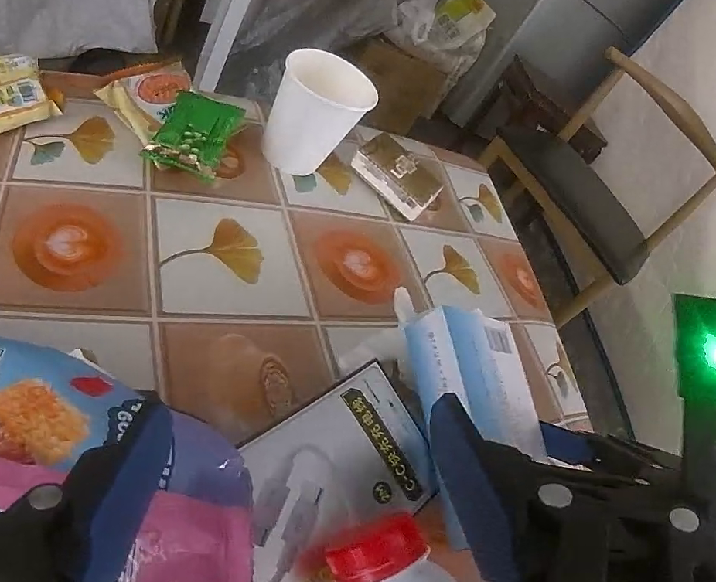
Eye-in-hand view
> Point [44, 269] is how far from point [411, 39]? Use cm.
135.1 centimetres
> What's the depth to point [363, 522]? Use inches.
7.8 inches
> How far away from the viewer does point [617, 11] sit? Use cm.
136.3 centimetres
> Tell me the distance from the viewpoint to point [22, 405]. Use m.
0.134 metres
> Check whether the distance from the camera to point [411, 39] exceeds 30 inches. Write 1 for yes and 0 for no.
1
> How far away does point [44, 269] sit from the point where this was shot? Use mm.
216 millimetres
